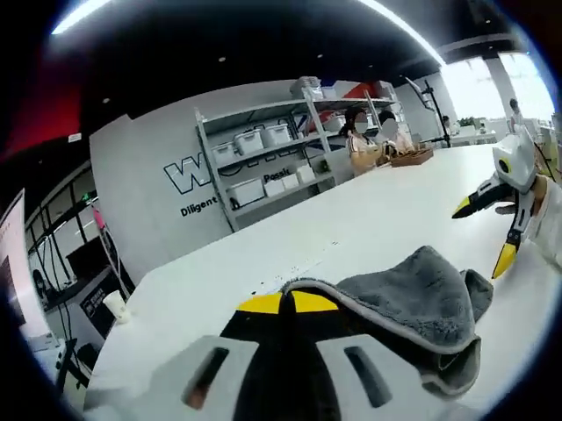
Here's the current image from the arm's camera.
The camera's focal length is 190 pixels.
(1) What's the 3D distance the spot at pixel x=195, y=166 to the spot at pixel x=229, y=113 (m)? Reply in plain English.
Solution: 0.90 meters or so.
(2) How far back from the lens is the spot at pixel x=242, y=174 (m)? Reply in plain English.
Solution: The camera is 2.62 meters from the spot at pixel x=242, y=174.
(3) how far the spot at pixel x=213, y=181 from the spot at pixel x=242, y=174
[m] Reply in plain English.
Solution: Roughly 0.44 meters in a straight line.
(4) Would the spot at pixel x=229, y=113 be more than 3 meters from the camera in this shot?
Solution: No
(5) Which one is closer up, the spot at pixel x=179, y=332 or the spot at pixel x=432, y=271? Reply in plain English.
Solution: The spot at pixel x=432, y=271 is in front.
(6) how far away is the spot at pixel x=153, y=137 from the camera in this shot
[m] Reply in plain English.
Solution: Somewhere near 2.00 meters.
